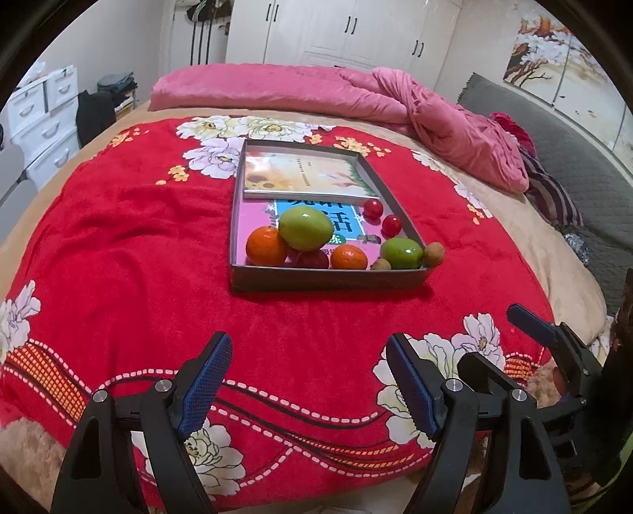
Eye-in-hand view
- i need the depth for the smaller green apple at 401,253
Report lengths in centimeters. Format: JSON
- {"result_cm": 24.8}
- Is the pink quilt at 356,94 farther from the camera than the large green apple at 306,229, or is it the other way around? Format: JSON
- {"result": "pink quilt"}
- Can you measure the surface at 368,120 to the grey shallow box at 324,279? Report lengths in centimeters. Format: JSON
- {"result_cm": 77.8}
